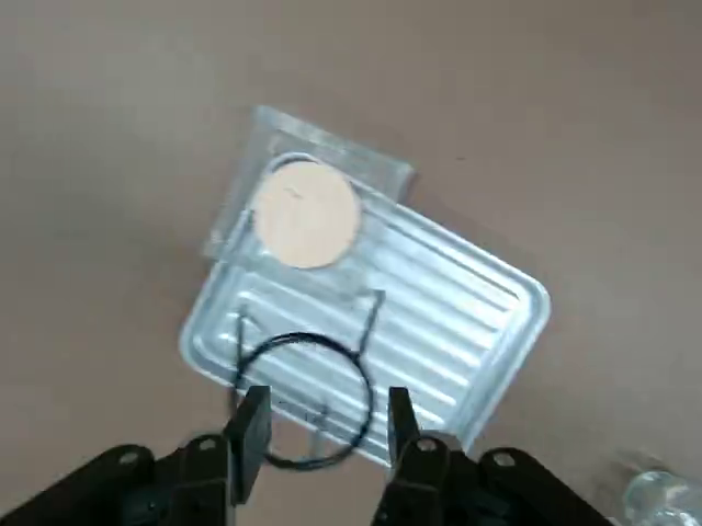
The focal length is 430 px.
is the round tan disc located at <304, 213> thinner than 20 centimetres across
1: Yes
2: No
1
